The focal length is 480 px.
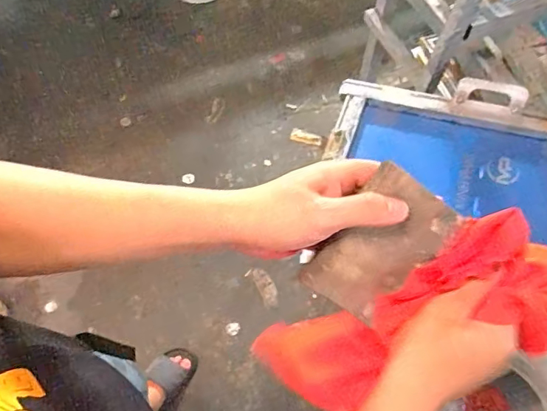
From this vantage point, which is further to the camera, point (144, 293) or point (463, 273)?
point (144, 293)

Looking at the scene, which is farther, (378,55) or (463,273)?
(378,55)

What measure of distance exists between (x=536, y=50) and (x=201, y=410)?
1208 millimetres

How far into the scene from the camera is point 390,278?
383mm

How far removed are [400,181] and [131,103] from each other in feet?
6.283

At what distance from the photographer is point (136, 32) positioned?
239.2 centimetres

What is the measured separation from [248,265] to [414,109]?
2.692 feet

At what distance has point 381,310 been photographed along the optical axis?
1.255ft

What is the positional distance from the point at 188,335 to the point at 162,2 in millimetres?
1747

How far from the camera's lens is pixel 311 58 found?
2.198m

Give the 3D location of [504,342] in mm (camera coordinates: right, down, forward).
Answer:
(171, 102, 364)

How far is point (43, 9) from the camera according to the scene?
2.471 meters

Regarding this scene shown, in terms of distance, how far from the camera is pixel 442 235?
384 millimetres

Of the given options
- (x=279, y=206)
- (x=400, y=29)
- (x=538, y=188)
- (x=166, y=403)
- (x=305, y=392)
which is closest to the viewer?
(x=279, y=206)

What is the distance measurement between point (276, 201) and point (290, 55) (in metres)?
1.969

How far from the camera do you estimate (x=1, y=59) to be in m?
2.204

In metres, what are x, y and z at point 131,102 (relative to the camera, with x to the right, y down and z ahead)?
(-0.628, -0.451, 2.091)

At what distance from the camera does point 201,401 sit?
1386 millimetres

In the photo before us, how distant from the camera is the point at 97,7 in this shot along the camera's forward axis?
2.493 metres

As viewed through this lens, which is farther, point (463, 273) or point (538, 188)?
point (538, 188)

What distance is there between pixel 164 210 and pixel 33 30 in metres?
2.462

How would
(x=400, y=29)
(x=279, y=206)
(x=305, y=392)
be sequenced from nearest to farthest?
(x=279, y=206) → (x=305, y=392) → (x=400, y=29)

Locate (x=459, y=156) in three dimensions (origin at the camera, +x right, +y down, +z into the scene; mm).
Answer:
(349, -91, 933)
